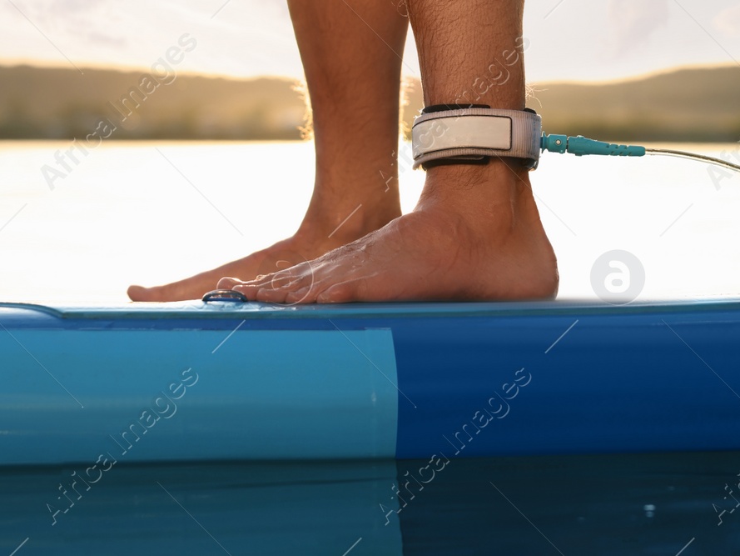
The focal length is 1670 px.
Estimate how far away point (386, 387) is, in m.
1.07
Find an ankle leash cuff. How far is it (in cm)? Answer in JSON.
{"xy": [475, 135], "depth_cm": 119.9}
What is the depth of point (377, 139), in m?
1.52
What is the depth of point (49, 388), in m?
1.06
